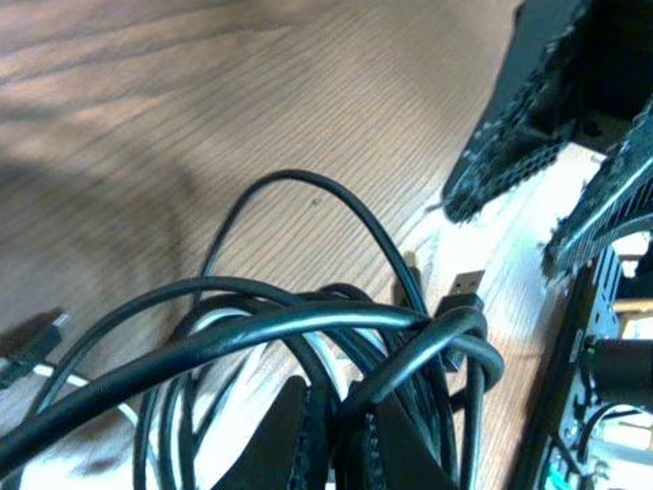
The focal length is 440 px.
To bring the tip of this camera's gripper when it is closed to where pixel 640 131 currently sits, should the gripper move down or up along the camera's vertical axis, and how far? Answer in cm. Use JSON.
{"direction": "up", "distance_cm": 6.3}

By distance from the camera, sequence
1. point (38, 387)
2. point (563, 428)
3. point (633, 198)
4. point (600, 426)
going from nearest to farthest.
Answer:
point (633, 198), point (38, 387), point (563, 428), point (600, 426)

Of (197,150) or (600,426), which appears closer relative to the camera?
(197,150)

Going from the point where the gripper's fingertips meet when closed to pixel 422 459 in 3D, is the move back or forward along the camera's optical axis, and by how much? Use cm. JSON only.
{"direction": "back", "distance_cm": 3.5}

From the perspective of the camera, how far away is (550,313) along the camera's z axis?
18.36 inches

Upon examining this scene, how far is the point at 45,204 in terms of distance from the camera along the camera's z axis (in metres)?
0.182

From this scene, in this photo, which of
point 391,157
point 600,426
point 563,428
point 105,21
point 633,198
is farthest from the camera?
point 600,426

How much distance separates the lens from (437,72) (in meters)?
0.391

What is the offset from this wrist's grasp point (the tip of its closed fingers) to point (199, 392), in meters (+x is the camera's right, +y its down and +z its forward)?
(-0.062, 0.036, 0.115)

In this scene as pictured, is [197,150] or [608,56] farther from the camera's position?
[197,150]

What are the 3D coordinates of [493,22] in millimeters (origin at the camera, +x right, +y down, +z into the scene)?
(185, -247, 484)

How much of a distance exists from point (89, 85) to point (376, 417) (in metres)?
0.197

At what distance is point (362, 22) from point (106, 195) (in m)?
0.235

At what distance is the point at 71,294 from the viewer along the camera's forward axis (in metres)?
0.182

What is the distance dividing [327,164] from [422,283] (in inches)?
4.63

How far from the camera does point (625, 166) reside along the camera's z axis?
0.110m

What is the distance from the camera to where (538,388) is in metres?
0.421

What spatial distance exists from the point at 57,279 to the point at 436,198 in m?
0.273

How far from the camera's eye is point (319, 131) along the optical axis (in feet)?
0.941

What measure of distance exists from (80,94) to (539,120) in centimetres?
18.9

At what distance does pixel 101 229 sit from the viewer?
194mm

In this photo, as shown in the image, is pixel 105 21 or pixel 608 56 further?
pixel 105 21

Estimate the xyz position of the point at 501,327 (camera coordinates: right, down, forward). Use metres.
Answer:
(0.159, 0.075, 0.396)

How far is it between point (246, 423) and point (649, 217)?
194 millimetres

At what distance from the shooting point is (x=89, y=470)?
0.580ft

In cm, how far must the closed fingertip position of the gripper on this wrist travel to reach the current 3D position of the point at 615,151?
9.5

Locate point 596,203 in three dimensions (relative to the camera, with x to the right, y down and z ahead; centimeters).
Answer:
(7.0, -1.1, 11.2)
